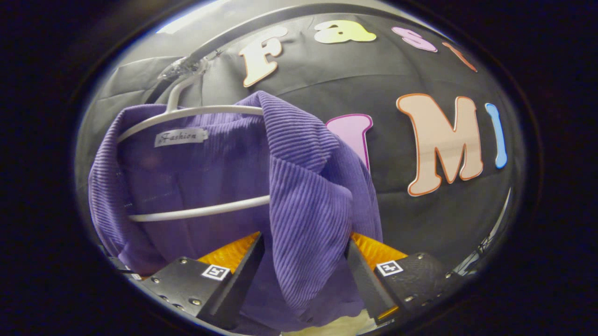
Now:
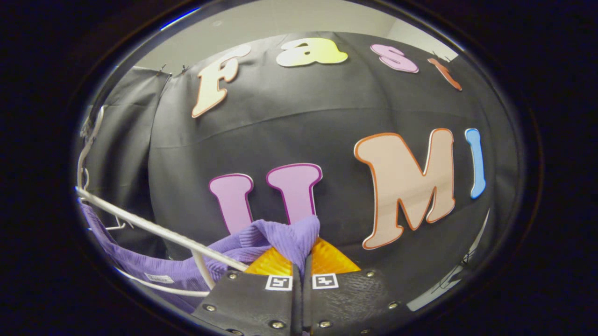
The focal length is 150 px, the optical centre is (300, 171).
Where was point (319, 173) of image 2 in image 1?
[370, 121]
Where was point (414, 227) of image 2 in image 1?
[450, 179]
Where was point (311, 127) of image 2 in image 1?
[359, 88]
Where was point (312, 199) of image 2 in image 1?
[365, 143]
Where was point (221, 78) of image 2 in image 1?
[267, 54]
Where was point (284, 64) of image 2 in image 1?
[323, 41]
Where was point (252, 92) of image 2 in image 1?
[301, 62]
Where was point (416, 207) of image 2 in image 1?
[451, 161]
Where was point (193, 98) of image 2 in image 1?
[240, 72]
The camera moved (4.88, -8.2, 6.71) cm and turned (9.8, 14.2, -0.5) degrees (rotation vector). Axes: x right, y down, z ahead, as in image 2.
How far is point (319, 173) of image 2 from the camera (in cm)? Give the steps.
Same point in image 1: (370, 121)
Lens distortion: too large to triangulate
Depth ~ 32.2 cm
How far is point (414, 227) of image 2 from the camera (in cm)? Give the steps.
Same point in image 1: (450, 179)
Lens distortion: too large to triangulate
Depth ~ 28.8 cm
